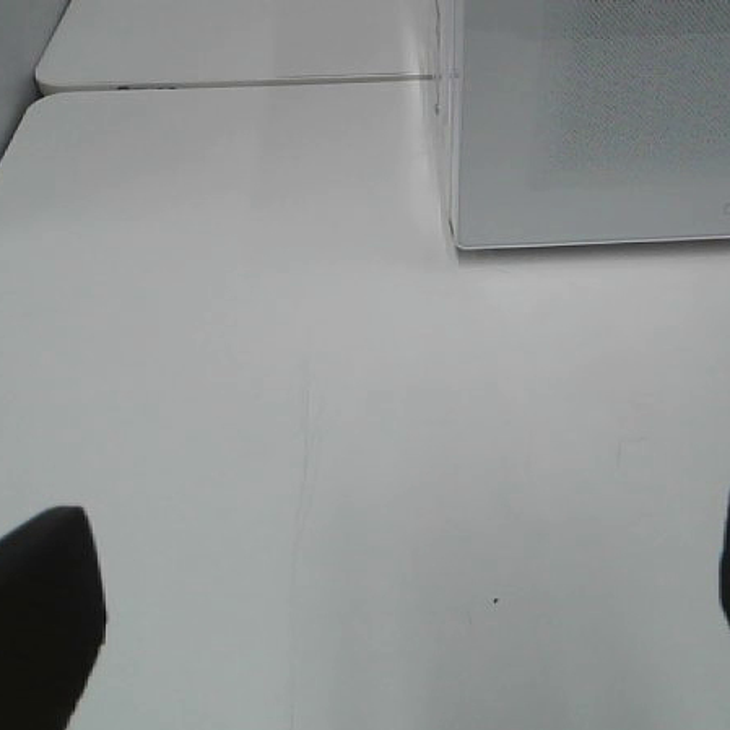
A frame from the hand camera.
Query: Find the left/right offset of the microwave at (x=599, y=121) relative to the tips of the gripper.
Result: 4.3in right
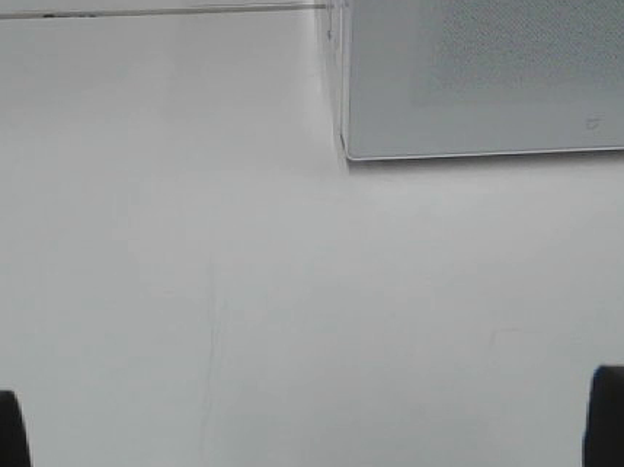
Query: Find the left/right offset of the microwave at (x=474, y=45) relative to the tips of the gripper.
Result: 4.3in right
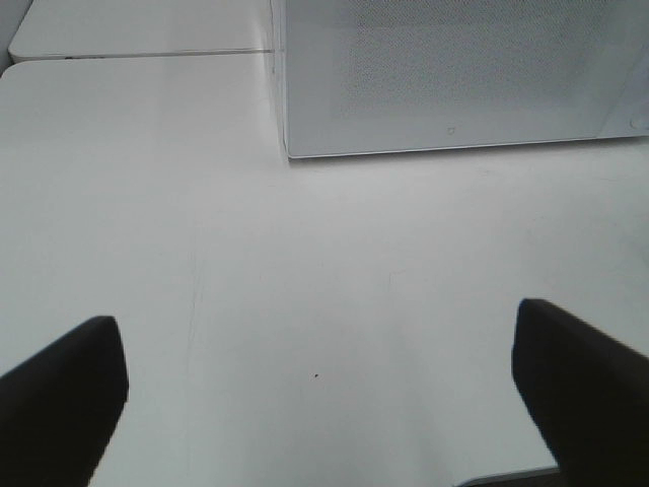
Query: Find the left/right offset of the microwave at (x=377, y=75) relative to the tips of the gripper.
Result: 2.2in right
